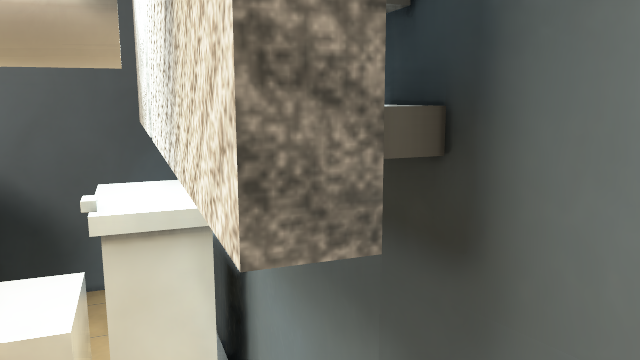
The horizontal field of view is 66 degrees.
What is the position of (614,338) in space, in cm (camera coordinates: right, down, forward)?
(15.9, 8.6, 26.8)

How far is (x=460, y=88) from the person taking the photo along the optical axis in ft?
1.240

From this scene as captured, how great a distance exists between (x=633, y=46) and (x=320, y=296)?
52.7 cm

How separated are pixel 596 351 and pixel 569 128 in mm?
127

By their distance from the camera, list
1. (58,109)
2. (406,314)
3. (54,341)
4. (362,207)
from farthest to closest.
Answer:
(58,109) → (54,341) → (406,314) → (362,207)

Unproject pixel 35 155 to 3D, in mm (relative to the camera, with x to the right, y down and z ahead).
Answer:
(-1233, -106, 2152)

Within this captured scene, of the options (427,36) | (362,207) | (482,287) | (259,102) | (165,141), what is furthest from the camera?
(165,141)

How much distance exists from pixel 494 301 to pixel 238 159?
8.82 inches

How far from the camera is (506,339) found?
34.8cm

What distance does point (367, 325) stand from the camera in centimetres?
55.8

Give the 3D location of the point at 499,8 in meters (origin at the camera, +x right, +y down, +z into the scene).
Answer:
(0.121, -0.115, 0.334)

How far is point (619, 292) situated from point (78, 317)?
1173mm

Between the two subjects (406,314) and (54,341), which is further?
(54,341)

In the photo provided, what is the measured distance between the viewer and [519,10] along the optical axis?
0.317 m

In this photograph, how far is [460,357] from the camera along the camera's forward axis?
1.309ft

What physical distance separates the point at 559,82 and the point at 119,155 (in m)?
2.249

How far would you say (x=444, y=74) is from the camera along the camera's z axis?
39.6 cm

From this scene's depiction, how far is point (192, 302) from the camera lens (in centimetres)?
107.8

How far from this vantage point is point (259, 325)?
106.1 cm

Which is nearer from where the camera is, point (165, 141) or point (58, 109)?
point (165, 141)

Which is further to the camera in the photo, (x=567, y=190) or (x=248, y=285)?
(x=248, y=285)

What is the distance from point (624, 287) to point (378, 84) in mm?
168

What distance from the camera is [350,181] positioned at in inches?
10.40
